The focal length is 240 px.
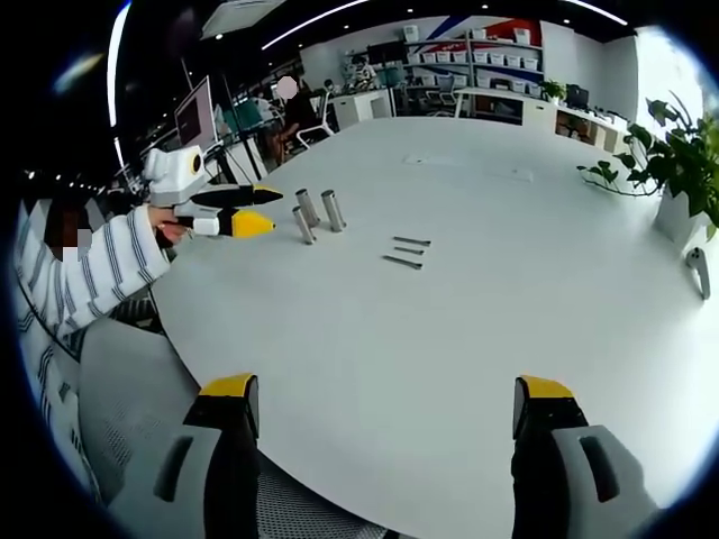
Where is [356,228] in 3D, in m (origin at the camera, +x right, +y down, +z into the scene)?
(-0.027, -0.071, 0.357)

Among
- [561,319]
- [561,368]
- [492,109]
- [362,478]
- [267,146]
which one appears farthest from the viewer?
[492,109]

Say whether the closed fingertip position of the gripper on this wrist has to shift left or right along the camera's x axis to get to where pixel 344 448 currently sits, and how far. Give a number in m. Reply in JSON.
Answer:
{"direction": "left", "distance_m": 0.029}

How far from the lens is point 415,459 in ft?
0.472

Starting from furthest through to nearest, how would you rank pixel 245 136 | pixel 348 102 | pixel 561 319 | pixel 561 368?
1. pixel 348 102
2. pixel 245 136
3. pixel 561 319
4. pixel 561 368

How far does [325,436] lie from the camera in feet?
0.553

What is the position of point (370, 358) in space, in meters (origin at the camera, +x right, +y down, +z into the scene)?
(-0.004, 0.078, 0.215)

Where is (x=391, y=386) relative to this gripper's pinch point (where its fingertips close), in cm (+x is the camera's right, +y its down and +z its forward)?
(1.1, 3.6, 6.6)

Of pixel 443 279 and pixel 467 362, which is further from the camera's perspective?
pixel 443 279

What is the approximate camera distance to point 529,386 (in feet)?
0.270

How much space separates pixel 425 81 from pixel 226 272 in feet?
17.832

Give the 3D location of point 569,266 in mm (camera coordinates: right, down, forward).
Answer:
(252, -11, 234)

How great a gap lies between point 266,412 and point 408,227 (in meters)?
0.297

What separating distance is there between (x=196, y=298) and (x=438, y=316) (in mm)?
386

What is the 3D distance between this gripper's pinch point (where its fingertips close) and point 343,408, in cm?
8.7

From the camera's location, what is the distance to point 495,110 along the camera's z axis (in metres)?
3.274

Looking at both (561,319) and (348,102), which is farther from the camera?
(348,102)

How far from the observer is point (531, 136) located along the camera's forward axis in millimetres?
605

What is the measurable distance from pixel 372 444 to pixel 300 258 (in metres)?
0.261

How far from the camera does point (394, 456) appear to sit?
0.149 metres

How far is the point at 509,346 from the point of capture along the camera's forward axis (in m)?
0.192

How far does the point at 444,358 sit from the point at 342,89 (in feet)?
17.175

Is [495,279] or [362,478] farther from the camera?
[495,279]

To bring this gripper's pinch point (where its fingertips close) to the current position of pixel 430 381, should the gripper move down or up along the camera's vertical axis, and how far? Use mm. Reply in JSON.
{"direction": "down", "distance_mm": 30}

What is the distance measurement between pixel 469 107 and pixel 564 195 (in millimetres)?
4725

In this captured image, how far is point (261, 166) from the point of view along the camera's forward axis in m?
1.872

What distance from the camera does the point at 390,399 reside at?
0.184 meters
